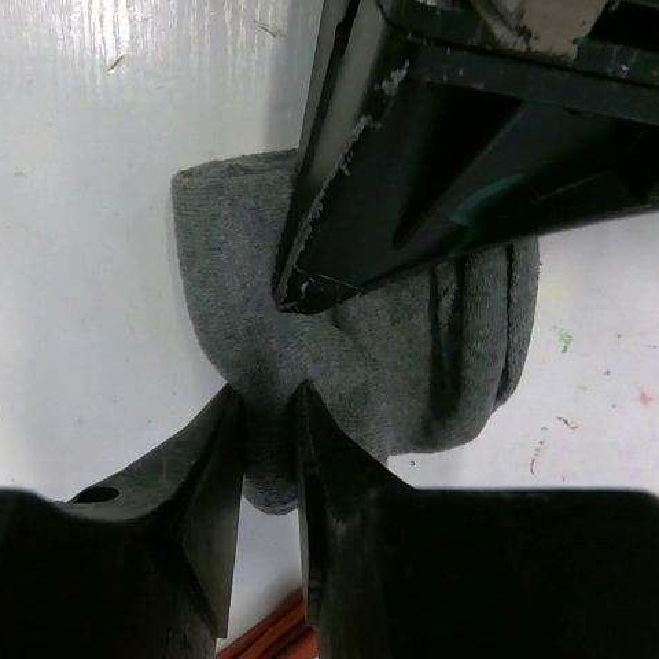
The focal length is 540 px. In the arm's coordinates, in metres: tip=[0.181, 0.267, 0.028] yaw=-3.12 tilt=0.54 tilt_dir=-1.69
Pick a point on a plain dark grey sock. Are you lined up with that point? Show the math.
Plain dark grey sock: at (415, 357)
Spot straight below the gripper: (269, 393)
Error right in the picture ≈ 0.042 m
Error up in the picture ≈ 0.007 m
Picture right, in the arm's axes = (cos(yaw), sin(yaw)) = (cos(-3.12), sin(-3.12)) = (-1.000, -0.022)
Picture up, in the arm's axes = (-sin(yaw), cos(yaw)) = (0.022, -1.000)
Move = error right × picture right + error up × picture up = 0.042 × (-1.000, -0.022) + 0.007 × (0.022, -1.000) = (-0.042, -0.008) m
New position = tip + move = (0.181, 0.267) + (-0.042, -0.008) = (0.139, 0.259) m
Distance to move = √((-0.042)² + (-0.008)²) = 0.043 m
Lined up (within 0.02 m)? 0.043 ≥ 0.02, so no
